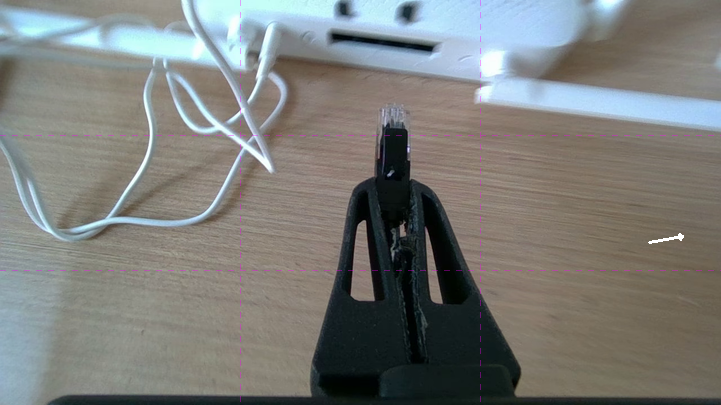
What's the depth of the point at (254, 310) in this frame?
17.3 cm

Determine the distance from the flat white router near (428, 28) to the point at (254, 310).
15.8 cm

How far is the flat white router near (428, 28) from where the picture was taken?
17.3 cm

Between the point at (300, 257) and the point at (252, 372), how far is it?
5.6 cm

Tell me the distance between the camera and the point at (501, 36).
17.1 cm

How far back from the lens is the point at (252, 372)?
16.5 cm

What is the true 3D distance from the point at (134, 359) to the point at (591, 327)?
21.2 cm

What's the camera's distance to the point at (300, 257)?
17.9 cm

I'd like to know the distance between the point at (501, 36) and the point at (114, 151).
20.8 cm

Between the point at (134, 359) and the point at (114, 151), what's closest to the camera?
The point at (134, 359)

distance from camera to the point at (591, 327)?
16.7 cm

